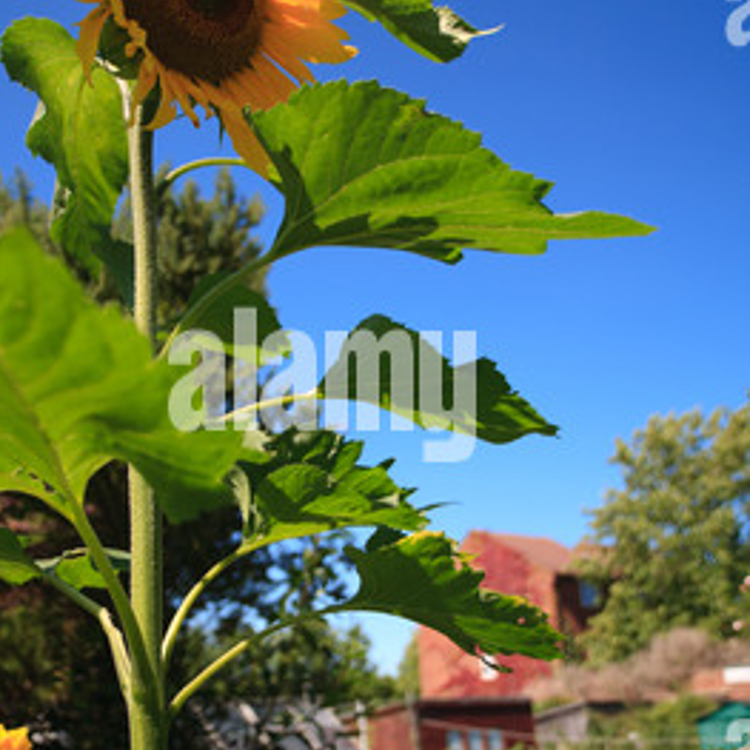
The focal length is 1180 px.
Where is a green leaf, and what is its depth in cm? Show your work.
Position in the image: (403, 181)
Endpoints: (260, 141), (643, 232)
Span in the image = √((643 - 260)² + (232 - 141)²) = 394 px
True span ≈ 33.2 cm
Depth = focal length · true span / span in the image = 1180 · 33.2 / 394 = 99.4 cm
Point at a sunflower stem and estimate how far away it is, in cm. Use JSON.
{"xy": [146, 580], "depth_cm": 106.3}
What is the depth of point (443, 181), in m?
0.981
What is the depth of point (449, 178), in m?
0.978
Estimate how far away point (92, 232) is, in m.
1.259
